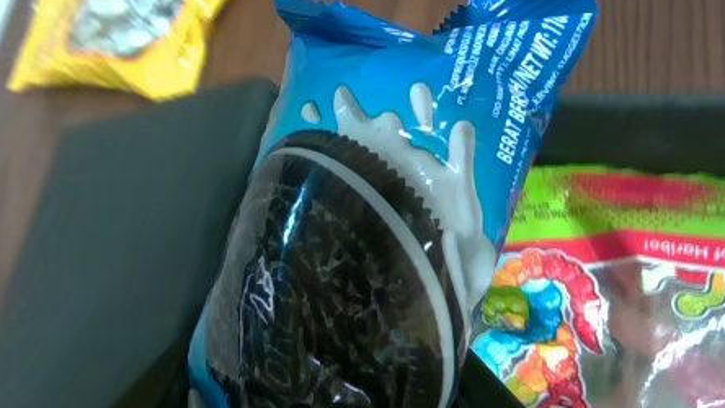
(1) Estimate the camera's range to the spot at pixel (608, 129). No need to be exact.
Solution: The spot at pixel (608, 129) has a depth from the camera of 145 mm.
(2) Which of these is closer to the viewer: the spot at pixel (515, 263) or the spot at pixel (484, 95)?
Solution: For the spot at pixel (515, 263) versus the spot at pixel (484, 95), closer to the camera is the spot at pixel (484, 95).
(3) For the spot at pixel (624, 250) and the spot at pixel (420, 70), how much farther from the camera is the first? No need to be exact.
Solution: In this image, the spot at pixel (624, 250) is behind the spot at pixel (420, 70) by roughly 78 mm.
(4) the spot at pixel (56, 38) further than 670 mm from cam
(Y/N)
Solution: N
(5) Estimate how far from the lens the spot at pixel (237, 265) is. No need to be exact.
Solution: Relative to the camera, the spot at pixel (237, 265) sits at a depth of 78 mm.
